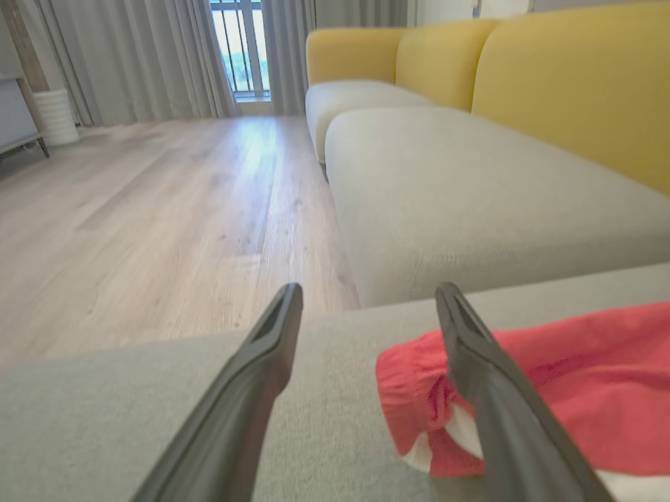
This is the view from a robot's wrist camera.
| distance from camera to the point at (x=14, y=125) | 79.2 inches |
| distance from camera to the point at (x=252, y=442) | 2.6 inches |
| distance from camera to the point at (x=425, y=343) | 5.9 inches |
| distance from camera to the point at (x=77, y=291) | 39.7 inches |
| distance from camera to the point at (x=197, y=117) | 126.8 inches |
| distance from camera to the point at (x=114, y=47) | 114.3 inches |
